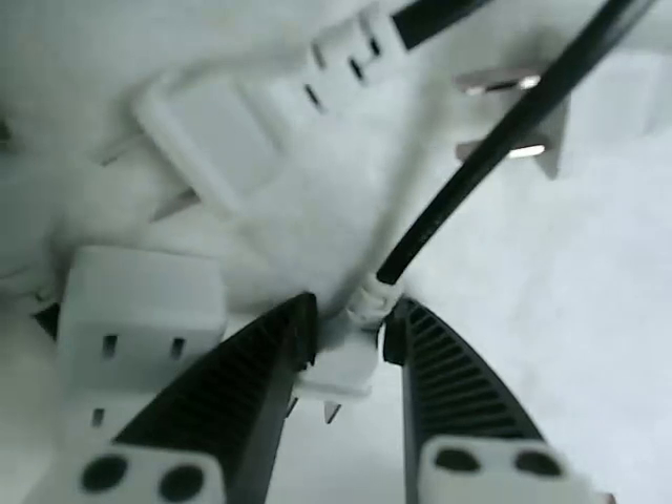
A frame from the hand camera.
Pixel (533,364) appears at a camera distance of 15.0 cm.
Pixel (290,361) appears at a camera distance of 11.4 cm.
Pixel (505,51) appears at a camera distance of 8.5 cm.
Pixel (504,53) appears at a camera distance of 8.5 cm.
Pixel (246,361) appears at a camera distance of 10.3 cm.
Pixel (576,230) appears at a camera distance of 11.1 cm.
